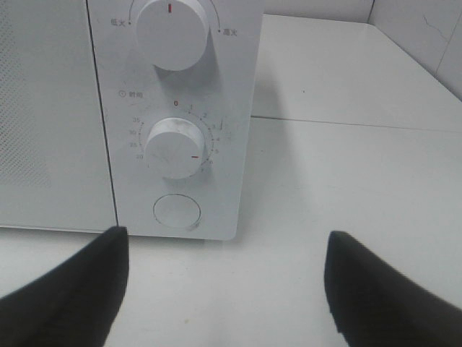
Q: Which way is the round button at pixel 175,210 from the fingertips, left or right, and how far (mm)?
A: 39 millimeters left
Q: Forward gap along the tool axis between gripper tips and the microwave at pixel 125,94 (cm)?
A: 12 centimeters
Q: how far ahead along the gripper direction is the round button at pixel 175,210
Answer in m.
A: 0.14 meters
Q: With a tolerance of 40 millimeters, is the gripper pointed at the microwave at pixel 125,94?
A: No
